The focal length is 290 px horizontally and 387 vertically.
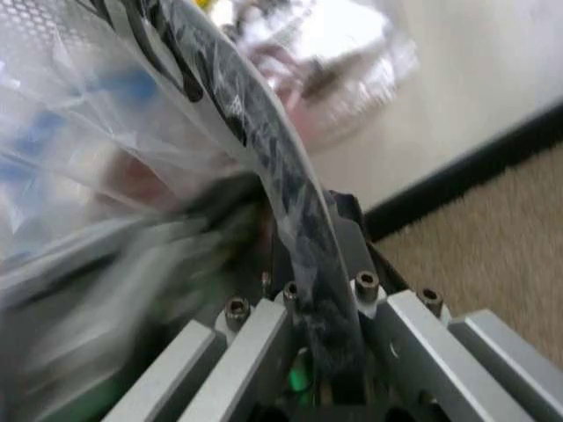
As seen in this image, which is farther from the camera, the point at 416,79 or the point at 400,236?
the point at 400,236

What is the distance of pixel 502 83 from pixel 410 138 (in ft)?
0.38

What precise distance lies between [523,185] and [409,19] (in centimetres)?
24.0

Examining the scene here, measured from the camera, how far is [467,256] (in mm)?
383

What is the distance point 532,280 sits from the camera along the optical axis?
0.33 metres

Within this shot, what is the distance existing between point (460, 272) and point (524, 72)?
0.20 meters

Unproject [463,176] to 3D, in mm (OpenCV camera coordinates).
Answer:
(269, -40, 418)

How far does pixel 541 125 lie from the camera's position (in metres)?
0.38

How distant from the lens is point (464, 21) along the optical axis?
33.2 cm

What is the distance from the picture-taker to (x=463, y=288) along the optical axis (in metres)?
0.36

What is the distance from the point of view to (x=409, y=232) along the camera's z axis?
450 millimetres

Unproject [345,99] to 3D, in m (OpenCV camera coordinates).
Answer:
(0.069, -0.089, 0.301)

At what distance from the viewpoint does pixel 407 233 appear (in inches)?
17.74

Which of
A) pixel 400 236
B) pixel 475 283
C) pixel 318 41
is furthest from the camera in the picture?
pixel 400 236

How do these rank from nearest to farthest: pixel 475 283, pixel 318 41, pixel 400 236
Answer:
pixel 318 41 → pixel 475 283 → pixel 400 236

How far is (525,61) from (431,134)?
0.12 m

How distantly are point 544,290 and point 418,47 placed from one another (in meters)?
0.25

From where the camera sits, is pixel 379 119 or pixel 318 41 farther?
pixel 379 119

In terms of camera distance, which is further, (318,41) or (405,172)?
(405,172)

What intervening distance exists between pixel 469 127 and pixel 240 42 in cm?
31.4

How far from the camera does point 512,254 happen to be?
35.4cm

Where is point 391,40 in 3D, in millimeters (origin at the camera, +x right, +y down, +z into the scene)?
(110, -127, 282)

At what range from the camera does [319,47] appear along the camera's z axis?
0.29 meters
